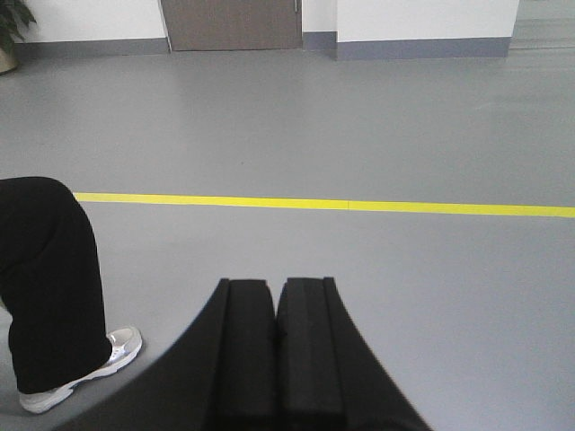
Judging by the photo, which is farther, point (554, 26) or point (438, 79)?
point (554, 26)

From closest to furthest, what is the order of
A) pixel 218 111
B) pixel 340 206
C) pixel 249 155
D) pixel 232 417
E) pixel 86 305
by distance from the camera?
pixel 232 417
pixel 86 305
pixel 340 206
pixel 249 155
pixel 218 111

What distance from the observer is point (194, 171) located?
184.0cm

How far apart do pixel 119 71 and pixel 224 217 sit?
6.058 feet

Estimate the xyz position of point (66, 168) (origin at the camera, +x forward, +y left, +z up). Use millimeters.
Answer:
(1948, 920, 114)

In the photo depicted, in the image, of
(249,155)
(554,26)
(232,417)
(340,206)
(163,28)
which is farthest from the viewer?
(163,28)

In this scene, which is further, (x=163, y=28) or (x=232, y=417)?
(x=163, y=28)

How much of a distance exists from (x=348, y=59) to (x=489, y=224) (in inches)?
63.23

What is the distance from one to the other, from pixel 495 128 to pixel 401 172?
21.09 inches

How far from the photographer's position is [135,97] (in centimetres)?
254.0

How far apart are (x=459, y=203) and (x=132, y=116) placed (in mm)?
1670

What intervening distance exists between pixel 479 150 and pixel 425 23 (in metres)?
1.09

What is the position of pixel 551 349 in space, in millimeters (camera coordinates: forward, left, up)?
(1038, -639, -362)

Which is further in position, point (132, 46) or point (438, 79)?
point (132, 46)

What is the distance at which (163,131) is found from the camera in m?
2.16

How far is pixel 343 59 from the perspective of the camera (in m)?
2.71

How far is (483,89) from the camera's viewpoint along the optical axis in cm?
221.3

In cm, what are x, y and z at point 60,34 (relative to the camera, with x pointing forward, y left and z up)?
(321.6, 155.5, 115.2)

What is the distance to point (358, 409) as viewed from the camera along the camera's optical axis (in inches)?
3.20

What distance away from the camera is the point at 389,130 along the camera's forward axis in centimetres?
196.3

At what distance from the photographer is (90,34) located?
125.26 inches

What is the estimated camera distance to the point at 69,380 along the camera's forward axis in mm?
1006

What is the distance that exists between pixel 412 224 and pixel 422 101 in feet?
3.14
